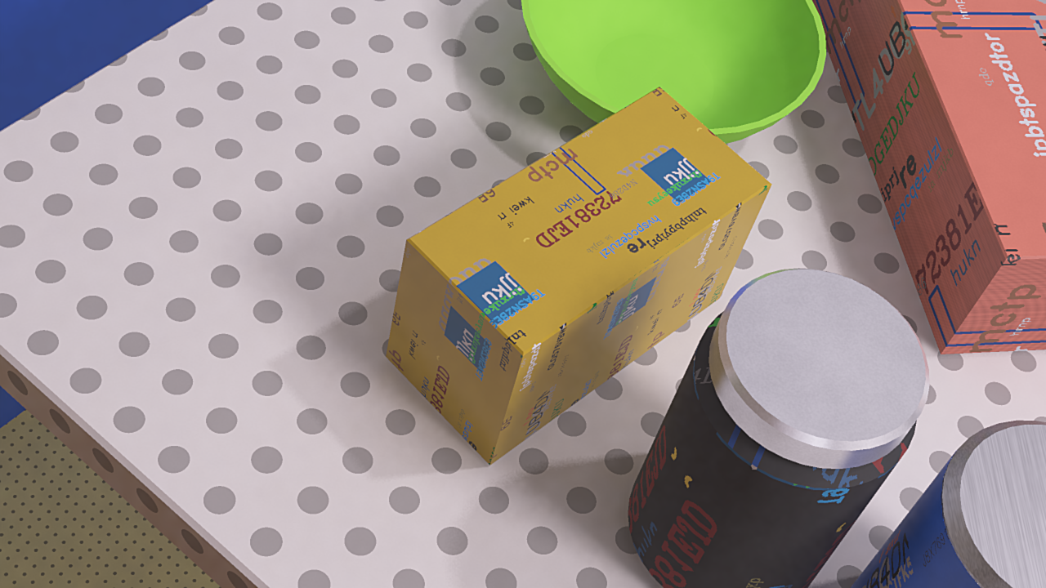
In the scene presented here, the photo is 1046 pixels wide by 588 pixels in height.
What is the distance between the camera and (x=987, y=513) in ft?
1.535

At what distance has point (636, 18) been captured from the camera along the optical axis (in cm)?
72.5

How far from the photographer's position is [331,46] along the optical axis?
0.688 metres

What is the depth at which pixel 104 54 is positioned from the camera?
3.663ft

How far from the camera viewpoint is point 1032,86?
65.0 centimetres

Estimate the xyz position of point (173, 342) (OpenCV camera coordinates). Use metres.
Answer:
(-0.131, 0.018, 0.585)

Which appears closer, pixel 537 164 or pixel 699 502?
pixel 699 502

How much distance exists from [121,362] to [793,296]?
0.821 feet

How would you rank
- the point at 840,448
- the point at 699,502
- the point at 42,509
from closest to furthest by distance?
the point at 840,448, the point at 699,502, the point at 42,509

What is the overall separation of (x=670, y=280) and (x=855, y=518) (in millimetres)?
116

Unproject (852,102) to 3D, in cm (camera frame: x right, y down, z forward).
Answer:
(15.2, -8.8, 71.5)

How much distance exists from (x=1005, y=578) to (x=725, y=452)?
9.0 cm

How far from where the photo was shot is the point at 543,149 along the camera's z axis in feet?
2.209

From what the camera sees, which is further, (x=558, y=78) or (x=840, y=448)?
(x=558, y=78)

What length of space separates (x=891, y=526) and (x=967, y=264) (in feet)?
0.363

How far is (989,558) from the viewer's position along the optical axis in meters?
0.459

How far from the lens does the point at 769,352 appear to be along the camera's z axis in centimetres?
47.6

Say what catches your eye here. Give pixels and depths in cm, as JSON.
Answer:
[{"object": "bowl", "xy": [682, 56], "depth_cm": 71.6}]
